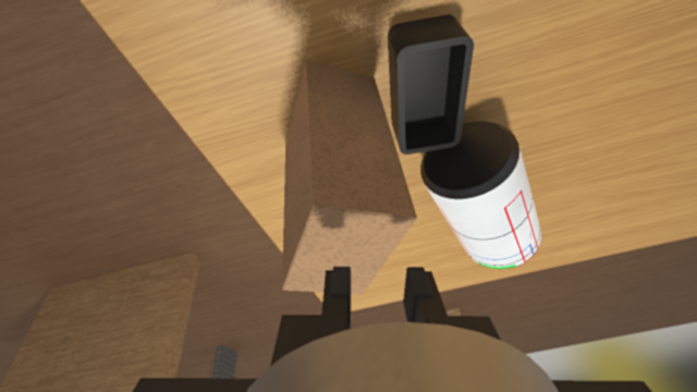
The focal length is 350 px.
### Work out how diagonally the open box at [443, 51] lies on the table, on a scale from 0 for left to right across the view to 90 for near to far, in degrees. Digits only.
82

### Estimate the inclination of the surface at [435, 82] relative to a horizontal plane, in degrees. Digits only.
0

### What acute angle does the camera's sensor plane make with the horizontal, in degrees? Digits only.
48

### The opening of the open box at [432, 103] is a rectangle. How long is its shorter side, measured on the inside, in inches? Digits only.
1.3

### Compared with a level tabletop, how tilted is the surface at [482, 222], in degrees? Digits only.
14

